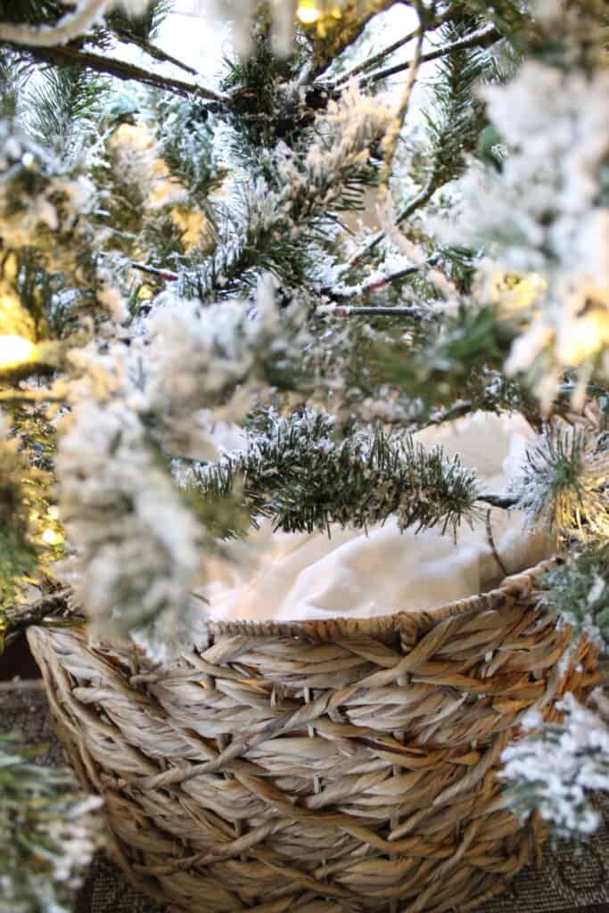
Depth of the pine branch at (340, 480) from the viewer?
Around 91.2cm.
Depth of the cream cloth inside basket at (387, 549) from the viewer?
Around 104.1cm.
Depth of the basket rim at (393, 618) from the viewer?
Around 88.4cm.
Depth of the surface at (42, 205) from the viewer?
Around 62.2cm.
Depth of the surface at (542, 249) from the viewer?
Around 55.0cm.
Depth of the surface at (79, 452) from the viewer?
Around 57.6cm.
